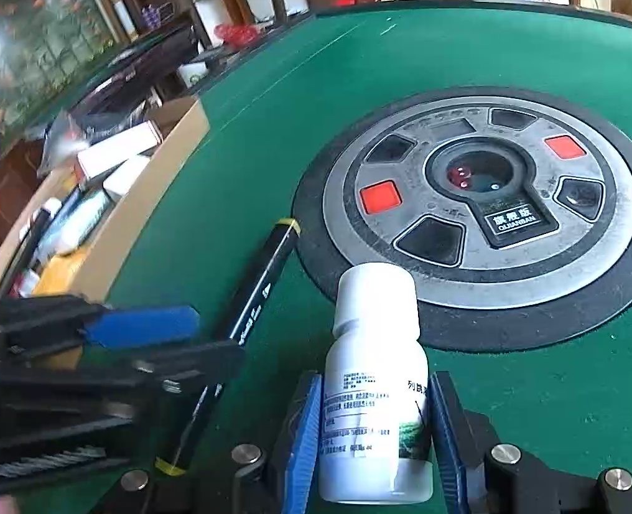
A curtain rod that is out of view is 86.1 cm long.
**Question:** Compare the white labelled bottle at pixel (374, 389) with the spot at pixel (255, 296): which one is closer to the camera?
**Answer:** white labelled bottle

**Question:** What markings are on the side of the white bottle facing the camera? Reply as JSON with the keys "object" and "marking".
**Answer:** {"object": "white bottle", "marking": "label with printed text"}

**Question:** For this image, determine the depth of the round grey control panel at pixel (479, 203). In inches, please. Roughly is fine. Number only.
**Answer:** 8

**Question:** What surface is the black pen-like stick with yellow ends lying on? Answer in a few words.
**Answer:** A green tabletop

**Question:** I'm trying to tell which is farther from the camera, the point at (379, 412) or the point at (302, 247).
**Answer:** point at (302, 247)

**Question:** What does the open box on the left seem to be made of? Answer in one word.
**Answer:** Cardboard

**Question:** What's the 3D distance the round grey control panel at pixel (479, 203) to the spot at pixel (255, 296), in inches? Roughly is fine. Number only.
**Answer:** 5

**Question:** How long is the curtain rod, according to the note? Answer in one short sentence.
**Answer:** The curtain rod is 86.1 cm long.

